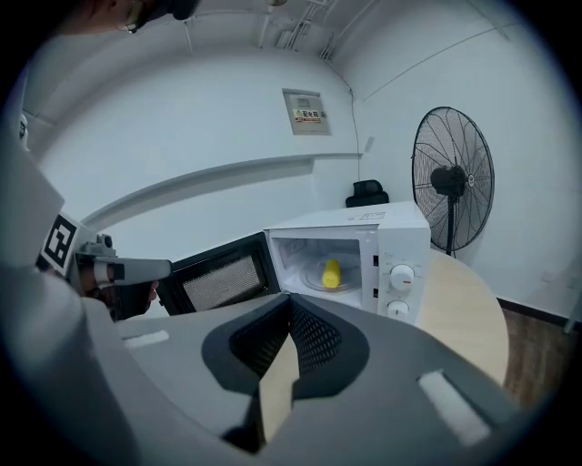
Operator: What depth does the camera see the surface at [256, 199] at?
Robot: It's about 120.7 cm away.
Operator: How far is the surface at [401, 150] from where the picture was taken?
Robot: I'd estimate 102.3 cm.
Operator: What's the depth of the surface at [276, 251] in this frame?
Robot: Estimated at 46.9 cm.
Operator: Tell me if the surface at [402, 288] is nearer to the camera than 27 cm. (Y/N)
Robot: Y
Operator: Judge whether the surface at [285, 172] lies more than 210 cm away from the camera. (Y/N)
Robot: N
